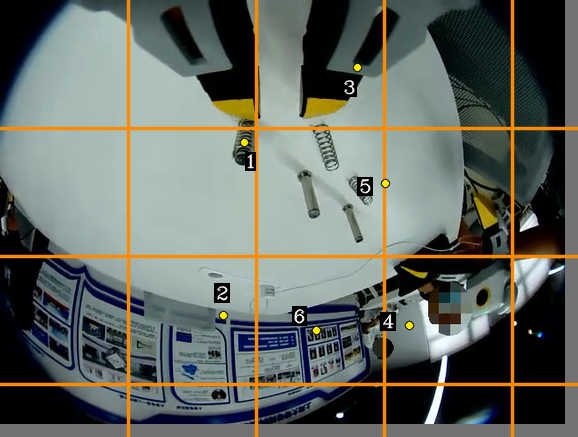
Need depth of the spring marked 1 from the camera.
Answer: about 0.124 meters
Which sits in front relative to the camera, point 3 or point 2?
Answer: point 3
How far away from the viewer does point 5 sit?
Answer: about 0.231 meters
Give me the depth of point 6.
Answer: about 2.712 meters
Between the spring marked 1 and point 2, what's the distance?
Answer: about 2.375 meters
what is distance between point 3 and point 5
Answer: about 0.218 meters
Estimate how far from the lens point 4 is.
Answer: about 2.747 meters
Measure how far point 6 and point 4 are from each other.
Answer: about 2.352 meters
